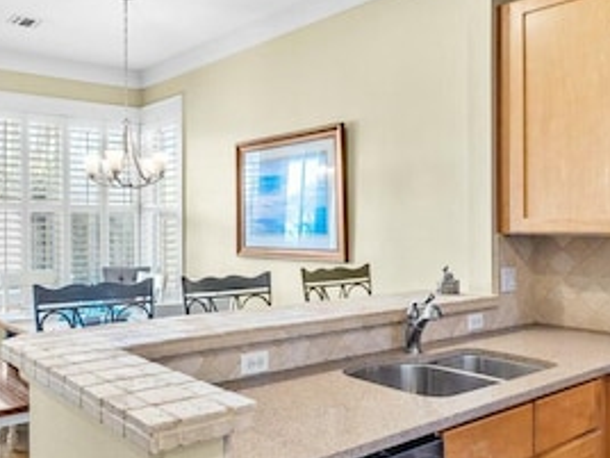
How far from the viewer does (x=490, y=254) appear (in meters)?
2.97

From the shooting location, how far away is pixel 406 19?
12.7 feet

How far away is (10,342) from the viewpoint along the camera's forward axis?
175 cm

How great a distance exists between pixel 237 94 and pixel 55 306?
2.48m

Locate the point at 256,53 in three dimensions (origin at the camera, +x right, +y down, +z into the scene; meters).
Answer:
(-0.40, -1.37, 4.97)

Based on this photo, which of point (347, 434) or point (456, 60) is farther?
point (456, 60)

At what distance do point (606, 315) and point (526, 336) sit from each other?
386 mm

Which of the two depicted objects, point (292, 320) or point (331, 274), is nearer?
point (292, 320)

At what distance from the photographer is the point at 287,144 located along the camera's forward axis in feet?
15.2

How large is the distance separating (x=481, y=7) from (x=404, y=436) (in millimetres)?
2205

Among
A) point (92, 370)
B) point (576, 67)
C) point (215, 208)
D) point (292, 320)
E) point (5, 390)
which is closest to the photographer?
point (92, 370)

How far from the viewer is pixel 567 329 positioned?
10.0ft

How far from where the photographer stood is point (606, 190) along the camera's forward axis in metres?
2.63

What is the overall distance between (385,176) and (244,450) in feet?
9.11

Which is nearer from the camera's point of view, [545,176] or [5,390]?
[545,176]

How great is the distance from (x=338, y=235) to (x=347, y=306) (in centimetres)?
172

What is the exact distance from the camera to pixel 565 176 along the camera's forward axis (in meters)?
2.76

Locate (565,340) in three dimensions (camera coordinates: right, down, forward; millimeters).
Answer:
(1085, 472, 2766)

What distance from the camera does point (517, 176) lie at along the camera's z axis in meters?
2.90

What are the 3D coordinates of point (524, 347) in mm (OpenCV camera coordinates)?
(875, 480, 2639)

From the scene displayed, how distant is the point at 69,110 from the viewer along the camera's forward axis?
18.8 ft

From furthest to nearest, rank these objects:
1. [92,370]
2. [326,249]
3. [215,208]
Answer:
[215,208] → [326,249] → [92,370]

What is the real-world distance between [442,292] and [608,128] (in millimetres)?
958
